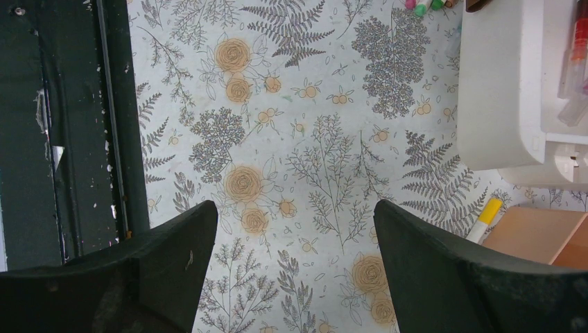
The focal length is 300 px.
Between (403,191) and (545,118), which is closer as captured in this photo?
(545,118)

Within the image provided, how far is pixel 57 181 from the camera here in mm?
327

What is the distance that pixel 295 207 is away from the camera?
1.087 ft

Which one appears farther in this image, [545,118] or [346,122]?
[346,122]

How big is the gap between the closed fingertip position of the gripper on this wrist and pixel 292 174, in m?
0.184

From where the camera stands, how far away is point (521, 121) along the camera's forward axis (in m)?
0.188

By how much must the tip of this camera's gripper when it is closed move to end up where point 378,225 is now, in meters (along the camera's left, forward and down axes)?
(-0.040, -0.006, 0.008)

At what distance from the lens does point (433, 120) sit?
339 millimetres

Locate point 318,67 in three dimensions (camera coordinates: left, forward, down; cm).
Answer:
(-2.5, 34.1, -11.6)

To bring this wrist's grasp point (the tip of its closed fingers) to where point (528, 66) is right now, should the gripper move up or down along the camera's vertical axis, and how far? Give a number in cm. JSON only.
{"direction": "up", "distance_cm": 8.4}

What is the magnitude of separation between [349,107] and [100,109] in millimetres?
280

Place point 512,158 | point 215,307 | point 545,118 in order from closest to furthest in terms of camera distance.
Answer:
point 512,158 < point 545,118 < point 215,307

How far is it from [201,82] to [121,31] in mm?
113

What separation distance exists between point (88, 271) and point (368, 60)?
0.340 meters

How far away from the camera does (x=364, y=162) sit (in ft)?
1.100

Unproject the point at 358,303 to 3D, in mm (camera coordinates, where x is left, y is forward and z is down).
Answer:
(-67, 326, 146)

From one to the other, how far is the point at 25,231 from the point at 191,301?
1.079 ft

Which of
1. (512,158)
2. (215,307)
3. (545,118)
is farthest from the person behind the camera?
(215,307)

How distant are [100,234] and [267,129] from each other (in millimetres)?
216

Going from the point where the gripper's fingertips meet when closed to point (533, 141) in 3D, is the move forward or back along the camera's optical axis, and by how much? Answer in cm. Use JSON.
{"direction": "forward", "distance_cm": 3.7}

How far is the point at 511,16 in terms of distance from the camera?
203 millimetres

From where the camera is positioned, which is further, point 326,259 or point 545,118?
point 326,259

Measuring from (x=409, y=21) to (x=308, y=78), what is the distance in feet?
0.446

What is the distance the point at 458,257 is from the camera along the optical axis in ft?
0.254

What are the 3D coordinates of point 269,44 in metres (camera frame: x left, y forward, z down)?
(0.031, 0.342, -0.144)

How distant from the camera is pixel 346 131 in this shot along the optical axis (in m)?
0.337

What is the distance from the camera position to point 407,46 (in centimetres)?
34.4
